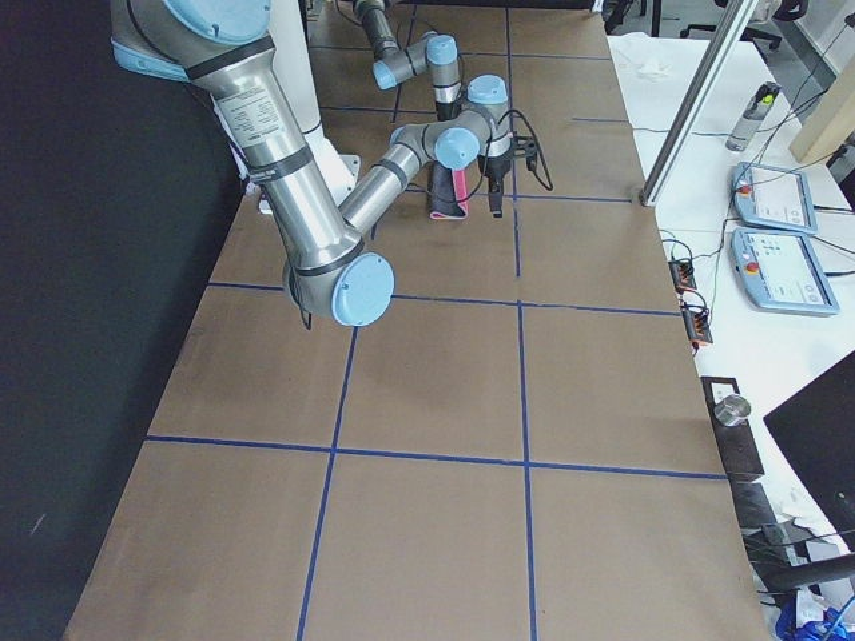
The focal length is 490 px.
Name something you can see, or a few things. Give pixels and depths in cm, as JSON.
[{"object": "small metal cup", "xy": [728, 410], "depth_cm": 108.3}, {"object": "grey water bottle", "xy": [759, 106], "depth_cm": 165.0}, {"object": "black mat strip", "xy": [742, 458], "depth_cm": 105.2}, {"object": "aluminium frame post", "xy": [695, 118], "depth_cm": 118.4}]
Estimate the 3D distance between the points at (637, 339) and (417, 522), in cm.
66.6
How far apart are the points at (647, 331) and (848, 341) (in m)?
0.60
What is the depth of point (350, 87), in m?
1.79
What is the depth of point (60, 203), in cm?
84.3
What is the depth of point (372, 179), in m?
0.96
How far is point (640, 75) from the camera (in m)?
2.04
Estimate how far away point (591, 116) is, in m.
1.70
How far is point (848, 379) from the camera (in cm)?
79.6
